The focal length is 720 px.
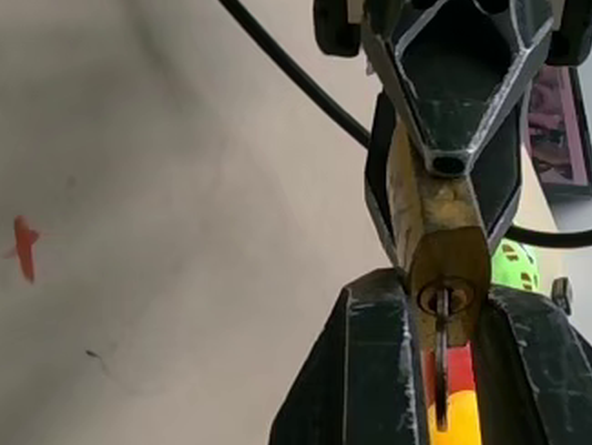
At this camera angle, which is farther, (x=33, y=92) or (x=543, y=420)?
(x=33, y=92)

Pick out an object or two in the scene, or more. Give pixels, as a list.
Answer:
- thin key [441,369]

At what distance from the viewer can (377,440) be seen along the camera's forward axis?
0.062 metres

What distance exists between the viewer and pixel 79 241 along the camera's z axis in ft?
0.660

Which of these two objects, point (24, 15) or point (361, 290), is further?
point (24, 15)

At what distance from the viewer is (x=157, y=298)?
0.224 metres

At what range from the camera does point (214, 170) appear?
259 millimetres

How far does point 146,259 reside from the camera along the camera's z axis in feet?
0.731

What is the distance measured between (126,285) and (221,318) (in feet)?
0.145

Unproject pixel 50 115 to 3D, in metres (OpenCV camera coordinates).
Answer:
(-0.065, -0.028, 0.202)

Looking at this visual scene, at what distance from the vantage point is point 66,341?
7.57 inches

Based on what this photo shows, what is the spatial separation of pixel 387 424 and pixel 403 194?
0.046 metres

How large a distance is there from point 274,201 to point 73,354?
115 millimetres

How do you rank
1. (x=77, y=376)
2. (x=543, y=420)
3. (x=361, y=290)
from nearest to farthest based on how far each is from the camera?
(x=543, y=420)
(x=361, y=290)
(x=77, y=376)

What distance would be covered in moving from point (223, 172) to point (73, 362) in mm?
94

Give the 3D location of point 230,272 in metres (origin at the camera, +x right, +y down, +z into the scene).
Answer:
(-0.022, 0.018, 0.258)

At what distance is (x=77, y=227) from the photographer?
202 mm

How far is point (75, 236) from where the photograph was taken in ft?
0.657
